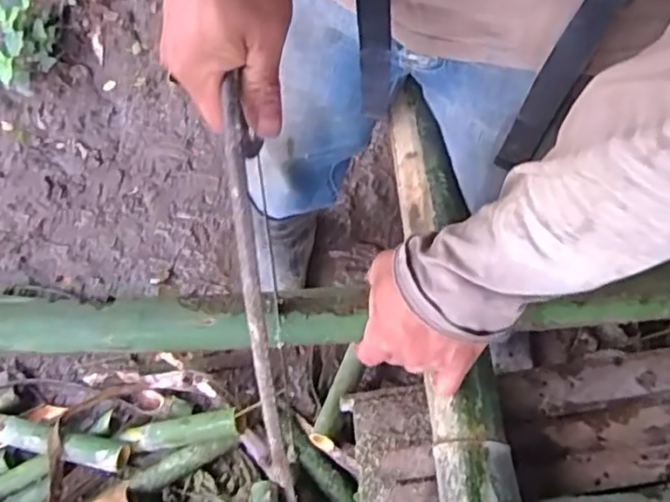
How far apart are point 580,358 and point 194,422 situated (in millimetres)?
664

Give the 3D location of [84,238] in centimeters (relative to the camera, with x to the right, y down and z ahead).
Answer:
(-48.1, -2.4, 121.9)

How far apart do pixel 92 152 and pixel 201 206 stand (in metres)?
0.262

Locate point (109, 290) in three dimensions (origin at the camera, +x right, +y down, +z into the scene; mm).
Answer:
(-422, 74, 1188)

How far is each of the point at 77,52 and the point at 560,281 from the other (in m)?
1.240

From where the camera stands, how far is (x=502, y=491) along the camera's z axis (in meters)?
0.484

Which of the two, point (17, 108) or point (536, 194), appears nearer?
point (536, 194)

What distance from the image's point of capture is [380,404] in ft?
1.887

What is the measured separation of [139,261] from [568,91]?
3.105 feet

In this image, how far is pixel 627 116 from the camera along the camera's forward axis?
310mm

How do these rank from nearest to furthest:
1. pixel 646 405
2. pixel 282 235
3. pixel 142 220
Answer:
pixel 646 405 → pixel 282 235 → pixel 142 220

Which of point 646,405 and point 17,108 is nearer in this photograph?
point 646,405

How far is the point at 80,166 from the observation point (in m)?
1.279

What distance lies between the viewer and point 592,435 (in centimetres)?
55.4

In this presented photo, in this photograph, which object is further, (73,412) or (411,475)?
(73,412)

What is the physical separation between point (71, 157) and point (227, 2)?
1.062 metres

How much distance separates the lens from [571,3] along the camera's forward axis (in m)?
0.392

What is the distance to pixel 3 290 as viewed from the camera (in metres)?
1.175

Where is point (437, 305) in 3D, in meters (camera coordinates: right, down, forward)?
(0.073, 0.039, 0.453)

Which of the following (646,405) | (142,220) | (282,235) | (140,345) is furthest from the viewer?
(142,220)

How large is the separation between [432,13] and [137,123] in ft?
3.280

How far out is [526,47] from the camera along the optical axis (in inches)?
16.63

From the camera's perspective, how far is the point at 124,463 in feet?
3.353
